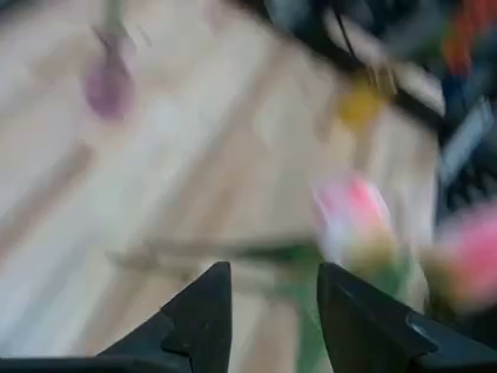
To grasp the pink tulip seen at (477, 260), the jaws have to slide right.
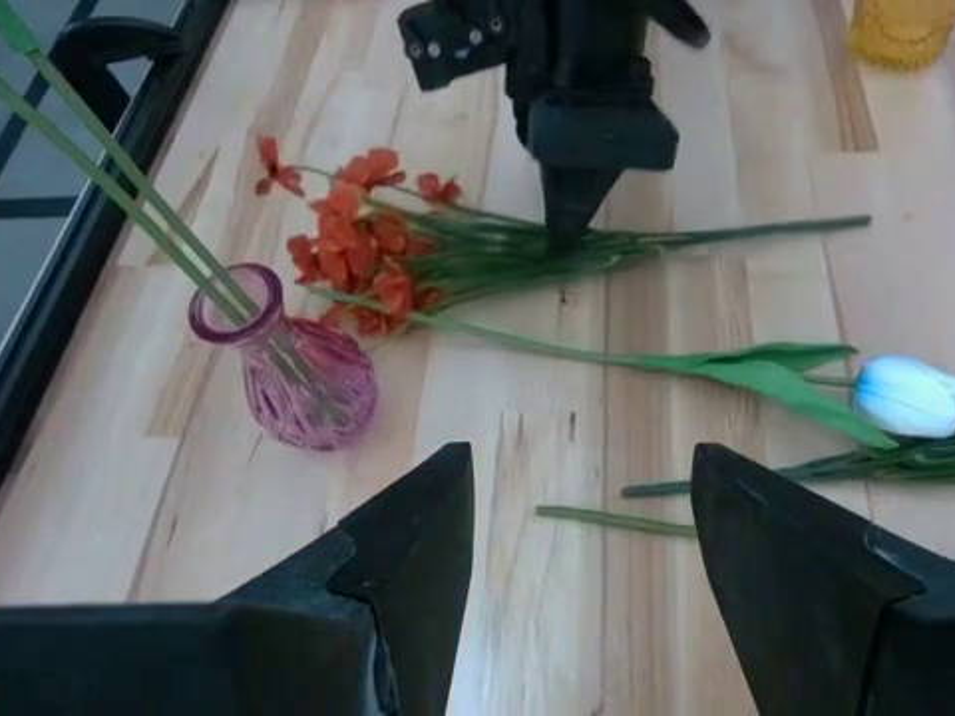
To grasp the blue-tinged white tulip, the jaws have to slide right.
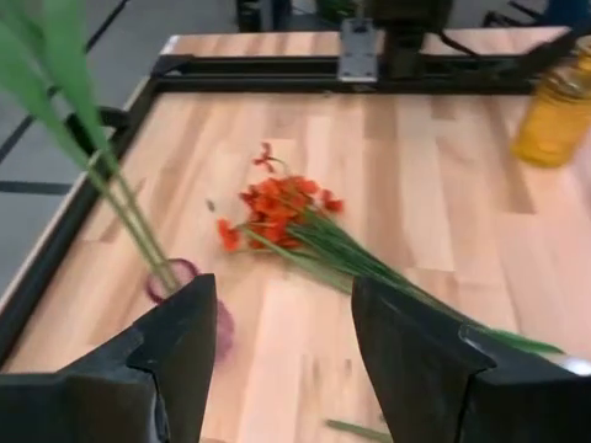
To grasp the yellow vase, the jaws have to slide right.
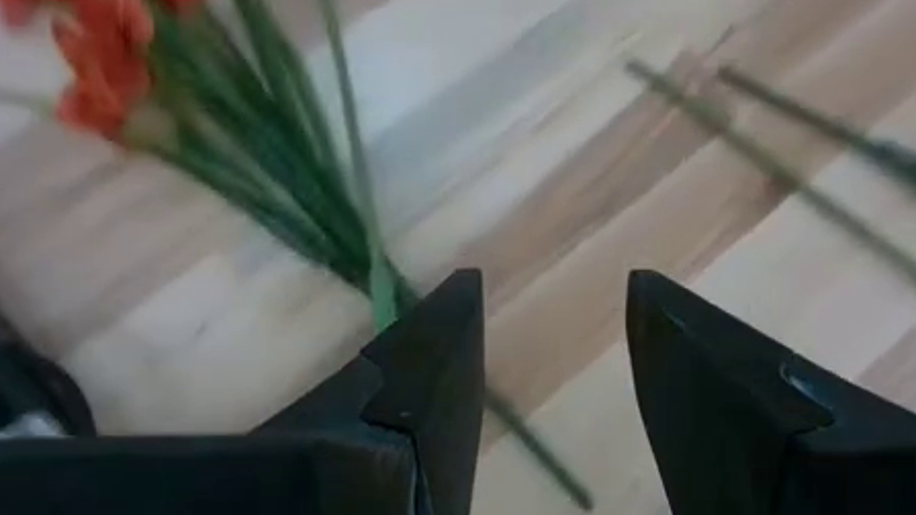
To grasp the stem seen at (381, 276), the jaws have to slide left.
